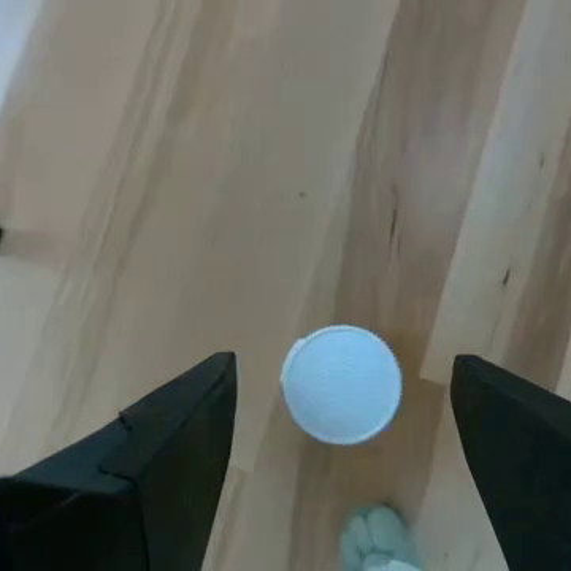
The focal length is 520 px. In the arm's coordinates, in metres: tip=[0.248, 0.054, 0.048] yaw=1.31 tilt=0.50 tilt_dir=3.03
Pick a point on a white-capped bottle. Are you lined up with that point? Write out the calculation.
White-capped bottle: pixel (340, 383)
Where the gripper would land: (355, 379)
Error right in the picture ~ -0.003 m
Error up in the picture ~ -0.001 m
Picture right, in the arm's axes = (cos(yaw), sin(yaw)) = (cos(1.31), sin(1.31)) = (0.258, 0.966)
Picture up, in the arm's axes = (-sin(yaw), cos(yaw)) = (-0.966, 0.258)
Move = error right * picture right + error up * picture up = -0.003 * (0.258, 0.966) + (-0.001) * (-0.966, 0.258) = (0.000, -0.003) m
New position = tip + move = (0.248, 0.054) + (0.000, -0.003) = (0.248, 0.051) m
Length of the move = sqrt(0.000**2 + (-0.003)**2) = 0.003 m
Lined up (within 0.02 m)? 0.003 < 0.02, so yes
